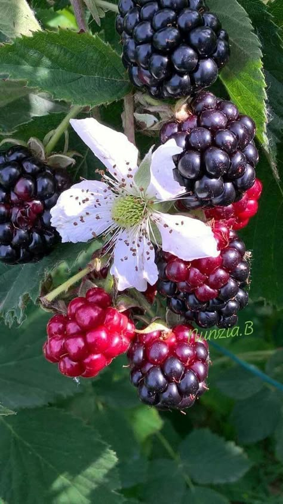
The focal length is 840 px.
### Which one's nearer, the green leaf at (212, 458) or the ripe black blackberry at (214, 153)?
the ripe black blackberry

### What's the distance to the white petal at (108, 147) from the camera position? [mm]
180 mm

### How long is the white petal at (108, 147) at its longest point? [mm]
18 mm

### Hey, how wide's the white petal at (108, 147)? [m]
0.007 m

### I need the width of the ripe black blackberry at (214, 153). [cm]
1.9 cm

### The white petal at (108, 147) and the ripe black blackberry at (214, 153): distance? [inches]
1.0 in

